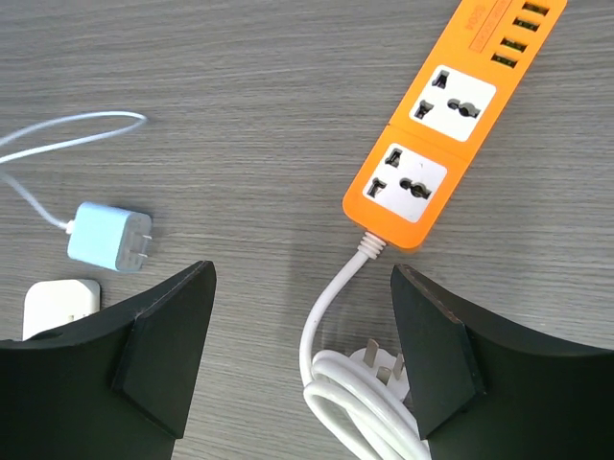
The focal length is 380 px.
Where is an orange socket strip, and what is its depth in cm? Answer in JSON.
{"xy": [420, 157], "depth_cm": 19.8}
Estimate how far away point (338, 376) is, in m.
0.182
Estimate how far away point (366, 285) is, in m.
0.228
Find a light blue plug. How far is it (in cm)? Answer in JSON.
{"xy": [109, 237], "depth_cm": 24.9}
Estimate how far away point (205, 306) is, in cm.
13.8
